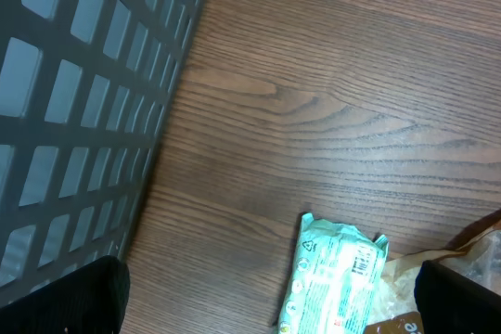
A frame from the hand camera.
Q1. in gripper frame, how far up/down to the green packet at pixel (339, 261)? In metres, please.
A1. down 0.11 metres

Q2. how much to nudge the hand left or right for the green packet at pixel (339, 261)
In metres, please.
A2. right 0.06 metres

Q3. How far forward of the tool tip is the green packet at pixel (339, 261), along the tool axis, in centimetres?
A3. 13 centimetres

